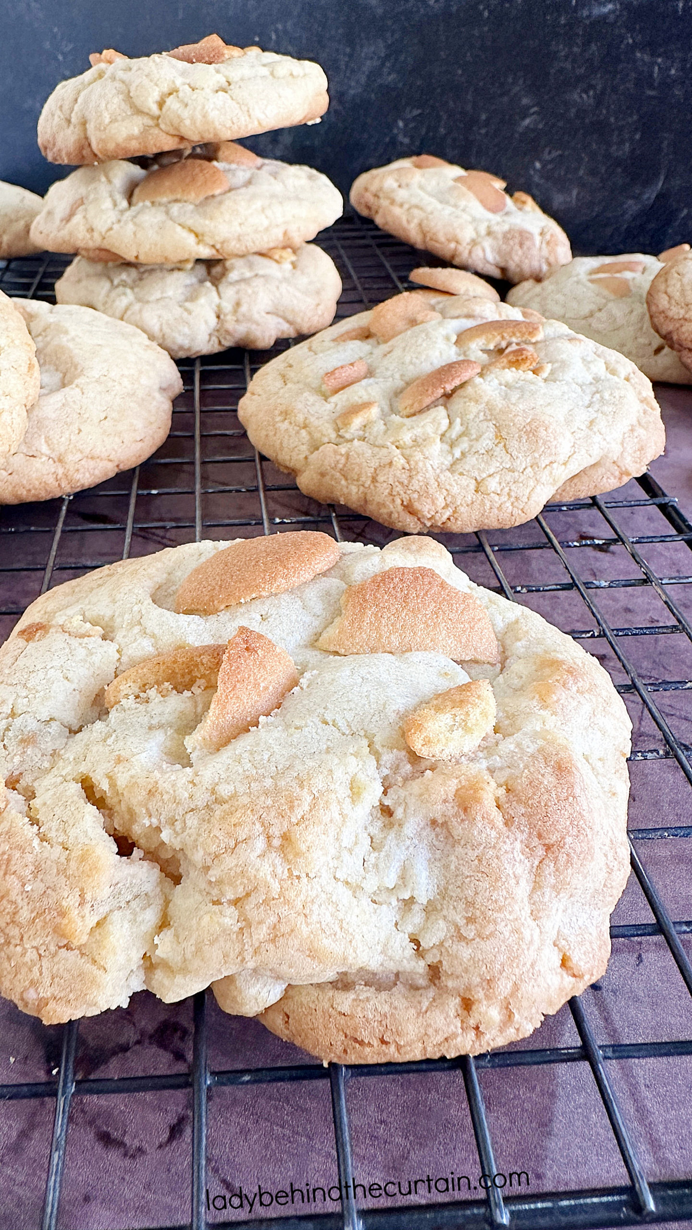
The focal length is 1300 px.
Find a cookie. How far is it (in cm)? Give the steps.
Position in the image: (452, 412)
Endpoints: (241, 409), (659, 420)
Span in the image = sqrt((659 - 241)^2 + (420 - 409)^2) = 418 px
Real span ≈ 9.3 cm
Depth = focal length * real span / span in the image = 1300 * 9.3 / 418 = 28.9 cm
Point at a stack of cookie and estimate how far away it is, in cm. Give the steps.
Position in the image: (189, 197)
Endpoints: (110, 49), (270, 345)
Span in the image = sqrt((270 - 110)^2 + (345 - 49)^2) = 336 px
Real span ≈ 8.7 cm
Depth = focal length * real span / span in the image = 1300 * 8.7 / 336 = 33.7 cm
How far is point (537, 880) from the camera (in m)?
0.20
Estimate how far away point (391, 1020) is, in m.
0.19
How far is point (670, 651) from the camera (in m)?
0.28
